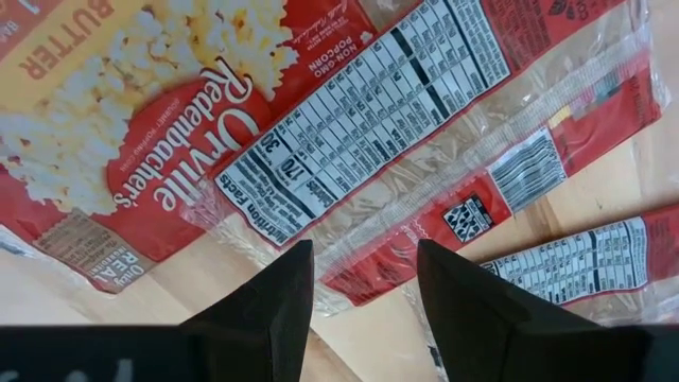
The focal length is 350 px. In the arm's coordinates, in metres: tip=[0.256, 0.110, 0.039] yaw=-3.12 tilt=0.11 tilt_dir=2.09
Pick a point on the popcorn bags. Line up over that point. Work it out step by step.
Popcorn bags: at (350, 138)
Where the gripper would land: (359, 201)
Error right in the picture: about -0.004 m
Error up in the picture: about 0.027 m
Picture right, in the arm's axes = (cos(yaw), sin(yaw)) = (cos(-3.12), sin(-3.12)) = (-1.000, -0.022)
Picture up, in the arm's axes = (-sin(yaw), cos(yaw)) = (0.022, -1.000)
Move = error right * picture right + error up * picture up = -0.004 * (-1.000, -0.022) + 0.027 * (0.022, -1.000) = (0.005, -0.027) m
New position = tip + move = (0.256, 0.110) + (0.005, -0.027) = (0.261, 0.083) m
Length of the move = sqrt(0.005^2 + (-0.027)^2) = 0.027 m
Lined up before the move (within 0.02 m)? 0.027 >= 0.02, so no
